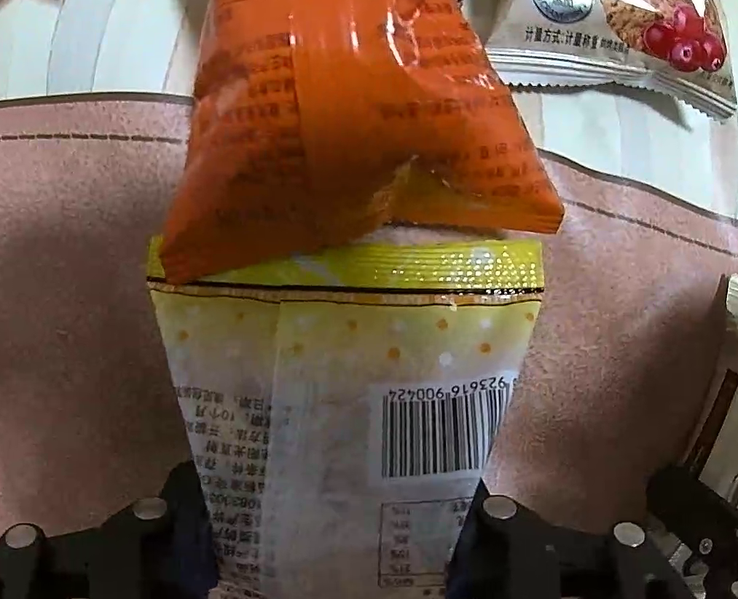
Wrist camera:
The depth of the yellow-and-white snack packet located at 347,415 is 0.070 m.
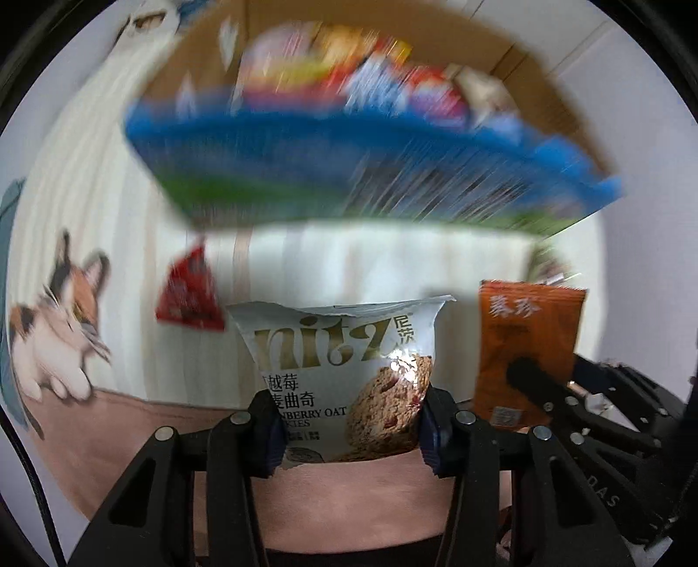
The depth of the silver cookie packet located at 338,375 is 0.084 m.
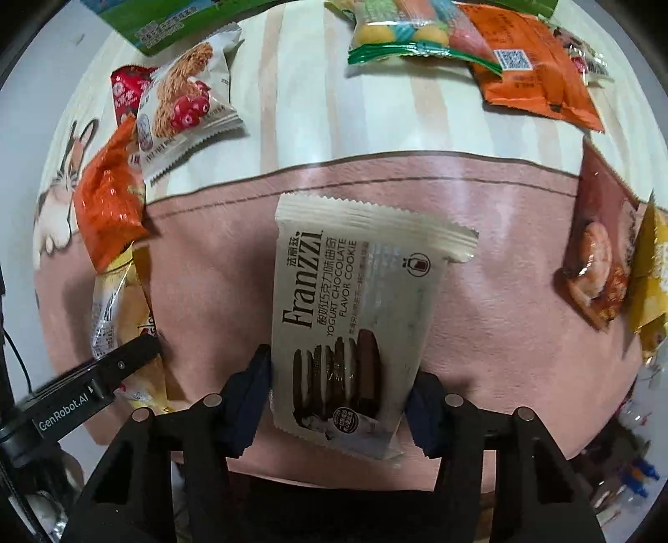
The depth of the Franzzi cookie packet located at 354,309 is 0.081 m.
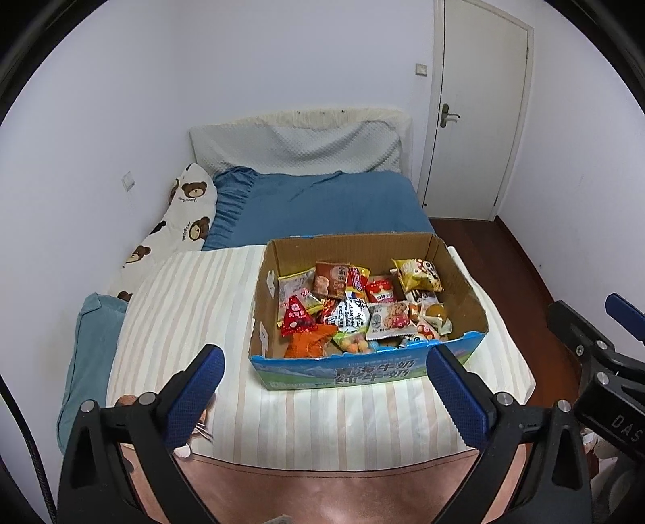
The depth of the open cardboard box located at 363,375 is 0.327 m.
